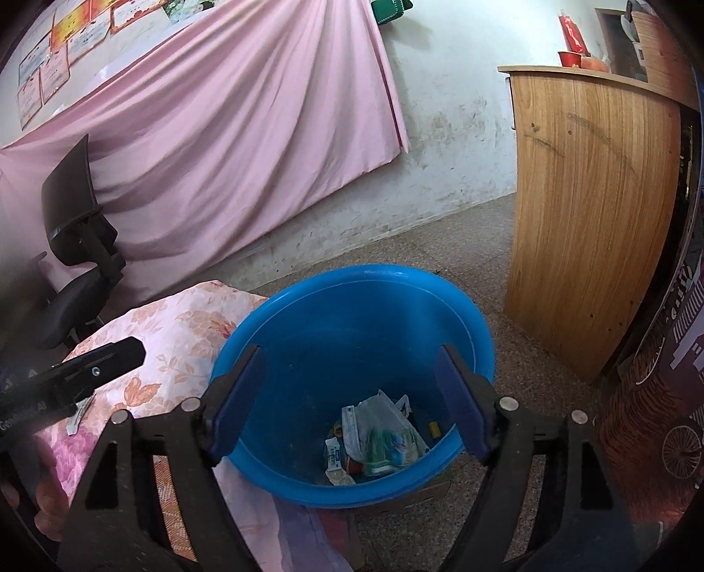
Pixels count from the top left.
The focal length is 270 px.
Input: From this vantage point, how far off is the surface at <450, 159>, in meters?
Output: 1.228 m
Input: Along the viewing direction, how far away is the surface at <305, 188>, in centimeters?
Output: 101.3 cm
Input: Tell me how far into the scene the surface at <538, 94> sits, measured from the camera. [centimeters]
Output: 34.3 cm
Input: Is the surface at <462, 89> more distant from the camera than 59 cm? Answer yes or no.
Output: yes
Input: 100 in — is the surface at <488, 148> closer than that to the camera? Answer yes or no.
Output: yes
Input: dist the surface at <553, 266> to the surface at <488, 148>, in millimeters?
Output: 1073 mm
